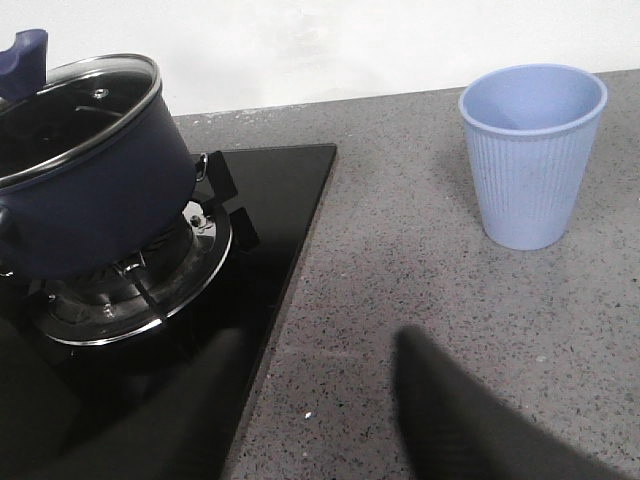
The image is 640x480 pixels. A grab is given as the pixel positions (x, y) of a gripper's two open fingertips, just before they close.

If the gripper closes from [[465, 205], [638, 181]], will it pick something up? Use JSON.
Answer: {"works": false, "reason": "slips"}

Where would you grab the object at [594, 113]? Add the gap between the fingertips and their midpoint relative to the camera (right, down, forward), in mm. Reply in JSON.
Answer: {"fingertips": [[454, 138], [607, 134]], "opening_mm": 90, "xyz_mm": [135, -59, 320]}

